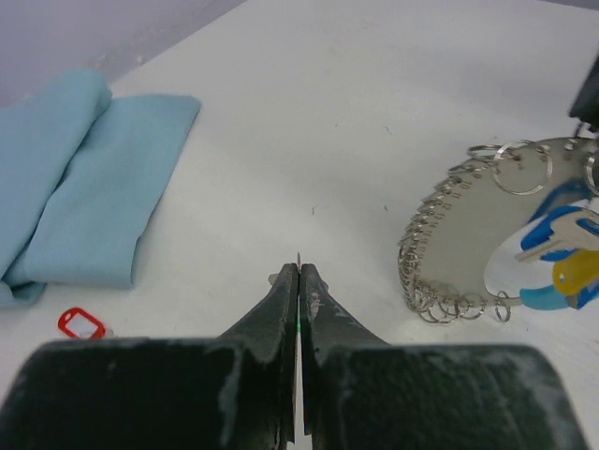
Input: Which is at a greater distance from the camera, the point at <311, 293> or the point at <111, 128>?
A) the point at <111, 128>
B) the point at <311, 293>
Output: A
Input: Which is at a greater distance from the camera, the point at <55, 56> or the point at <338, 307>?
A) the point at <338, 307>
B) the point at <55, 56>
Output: B
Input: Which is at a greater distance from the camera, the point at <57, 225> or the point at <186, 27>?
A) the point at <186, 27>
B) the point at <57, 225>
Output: A
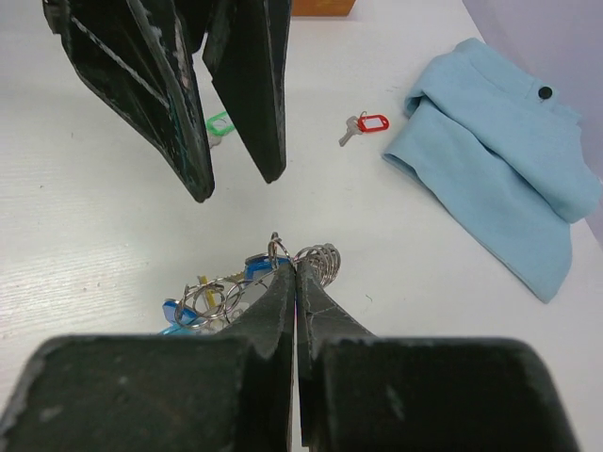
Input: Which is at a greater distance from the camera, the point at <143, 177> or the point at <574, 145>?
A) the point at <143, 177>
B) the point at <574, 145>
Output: B
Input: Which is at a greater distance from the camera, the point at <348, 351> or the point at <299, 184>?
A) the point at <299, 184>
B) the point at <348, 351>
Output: A
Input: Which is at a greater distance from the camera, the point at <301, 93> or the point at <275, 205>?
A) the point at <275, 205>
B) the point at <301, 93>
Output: B
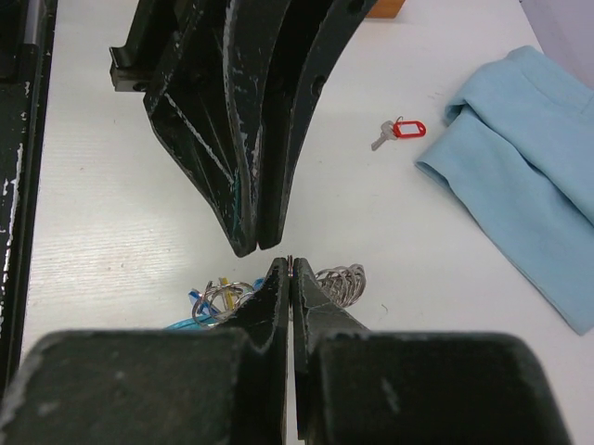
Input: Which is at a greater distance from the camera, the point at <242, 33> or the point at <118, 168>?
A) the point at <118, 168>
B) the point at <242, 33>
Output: A
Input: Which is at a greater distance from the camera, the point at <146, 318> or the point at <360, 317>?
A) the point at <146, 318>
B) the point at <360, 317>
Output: B
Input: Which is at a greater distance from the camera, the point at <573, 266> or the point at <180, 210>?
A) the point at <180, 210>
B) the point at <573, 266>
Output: B
